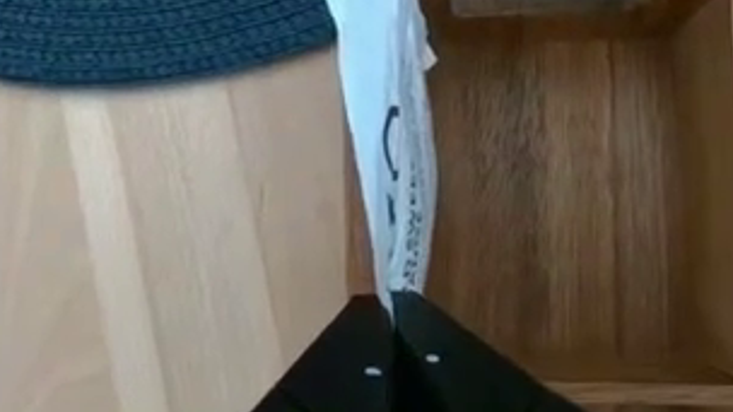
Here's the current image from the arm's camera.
front-most of pixel (560,196), pixel (731,138) = pixel (731,138)
depth to pixel (606,230) (inches) = 7.3
true distance pixel (606,230) to pixel (485,275) (inches) = 1.2
distance camera to pixel (138,328) (inches) = 8.0
